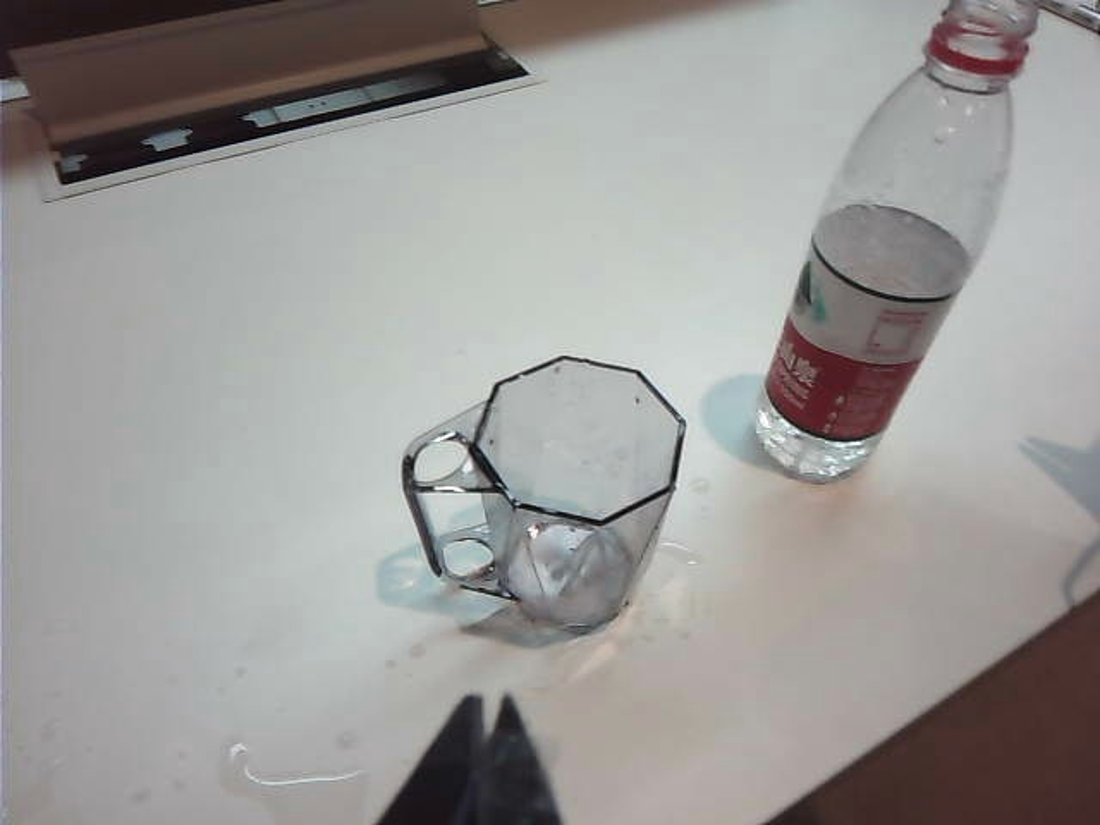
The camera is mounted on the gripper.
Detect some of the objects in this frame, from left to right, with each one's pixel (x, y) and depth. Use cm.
clear plastic mug: [550, 495], 36.8 cm
clear plastic water bottle: [911, 207], 29.7 cm

